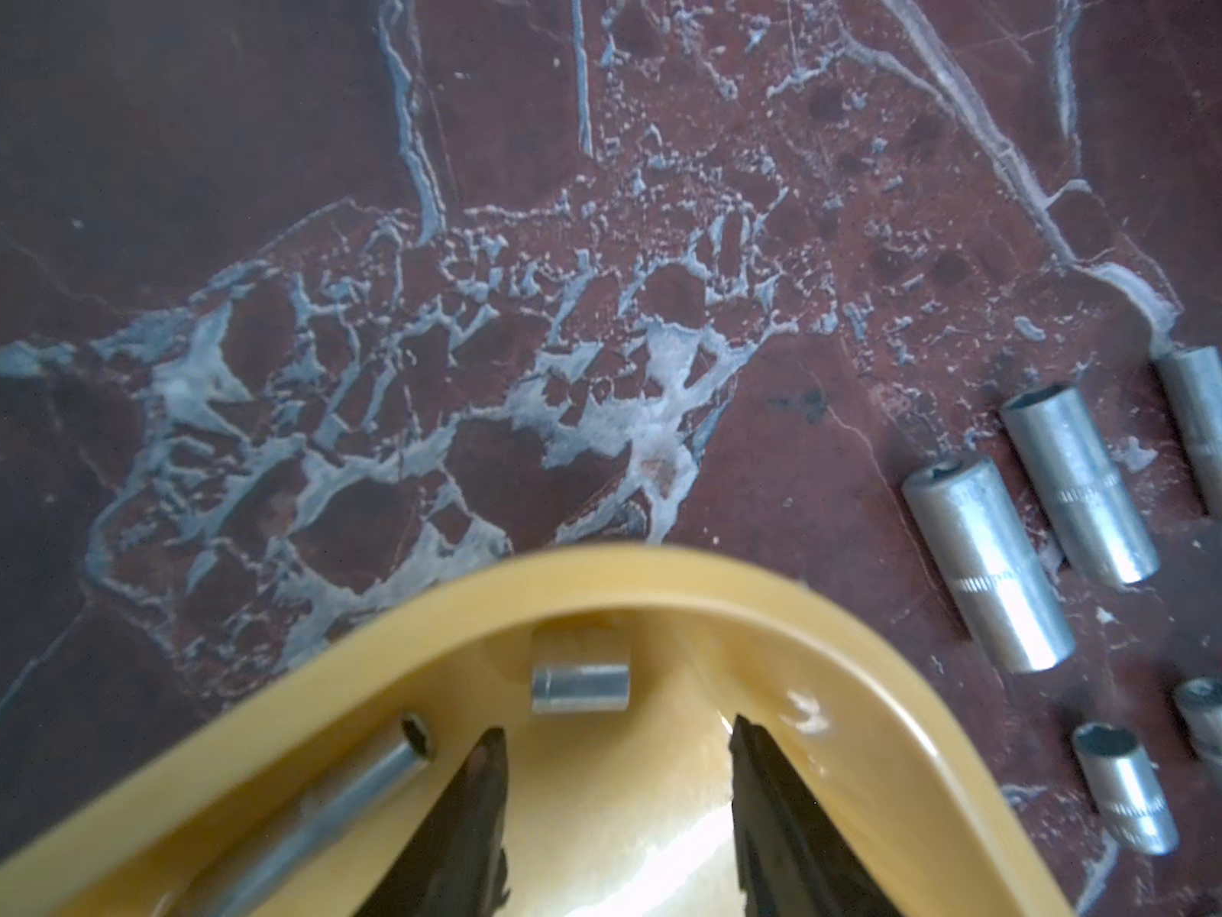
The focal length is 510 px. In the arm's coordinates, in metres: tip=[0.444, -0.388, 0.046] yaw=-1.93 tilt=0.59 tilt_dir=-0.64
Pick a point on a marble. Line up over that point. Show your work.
Marble: pixel (361, 297)
Spot straight below the gripper: (604, 700)
Error right in the image ~ -0.055 m
Error up in the image ~ 0.085 m
Image right, in the arm's axes = (cos(yaw), sin(yaw)) = (cos(-1.93), sin(-1.93)) = (-0.352, -0.936)
Image up, in the arm's axes = (-sin(yaw), cos(yaw)) = (0.936, -0.352)
Move = error right * image right + error up * image up = -0.055 * (-0.352, -0.936) + 0.085 * (0.936, -0.352) = (0.099, 0.022) m
Target = tip + move = (0.444, -0.388) + (0.099, 0.022) = (0.543, -0.366) m
Distance to move = sqrt(0.099**2 + 0.022**2) = 0.101 m
Lined up before the move (within 0.02 m)? 0.101 >= 0.02, so no
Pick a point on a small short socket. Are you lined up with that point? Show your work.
Small short socket: pixel (1115, 762)
Spot straight below the gripper: (604, 700)
Error right in the image ~ 0.124 m
Error up in the image ~ -0.018 m
Image right, in the arm's axes = (cos(yaw), sin(yaw)) = (cos(-1.93), sin(-1.93)) = (-0.352, -0.936)
Image up, in the arm's axes = (-sin(yaw), cos(yaw)) = (0.936, -0.352)
Move = error right * image right + error up * image up = 0.124 * (-0.352, -0.936) + (-0.018) * (0.936, -0.352) = (-0.060, -0.110) m
Target = tip + move = (0.444, -0.388) + (-0.060, -0.110) = (0.384, -0.498) m
Distance to move = sqrt((-0.060)**2 + (-0.110)**2) = 0.125 m
Lined up (within 0.02 m)? 0.125 >= 0.02, so no
